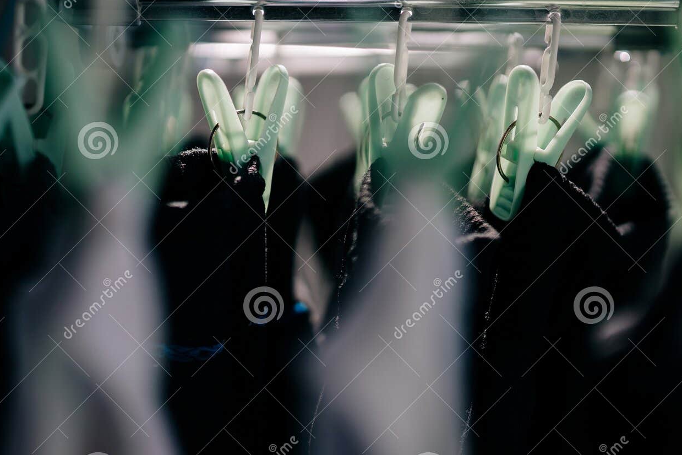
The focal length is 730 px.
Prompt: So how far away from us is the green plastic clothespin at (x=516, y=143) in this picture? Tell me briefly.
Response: Looks like 0.307 m.

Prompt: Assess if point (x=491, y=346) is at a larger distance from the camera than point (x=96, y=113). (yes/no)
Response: no

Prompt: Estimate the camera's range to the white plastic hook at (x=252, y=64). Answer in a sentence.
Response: It's about 0.331 m away.

